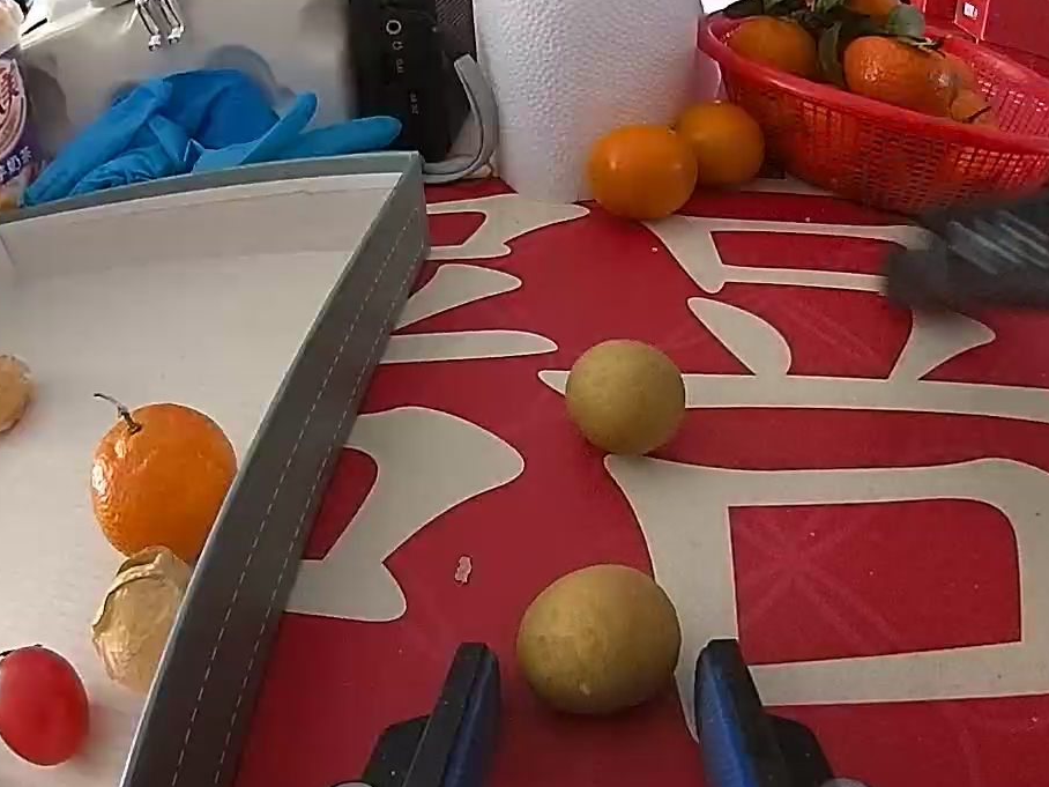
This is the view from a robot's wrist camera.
Query: Which half of the picture (left or right) would you mask so that the part of the tray located at <158, 291> disappears?
Result: Left.
Query: By the rule that equal-sized things look smaller with distance, which of two equal-sized objects at these positions would seem largest, the white paper towel roll or the yellowish fruit located at <601, 640>?
Result: The yellowish fruit.
Query: Subtracting the camera distance of the cherry tomato located at <36, 692> from that of the white paper towel roll, is the result negative or positive?
Result: Positive.
Query: If I stand where the camera is, which way do I move my hand to go from the yellowish fruit located at <601, 640> to the cherry tomato located at <36, 692>, left or right?
Result: Left.
Query: Which of the white paper towel roll or the cherry tomato located at <36, 692> does not have the other one to its left, from the camera's view?
Result: The cherry tomato.
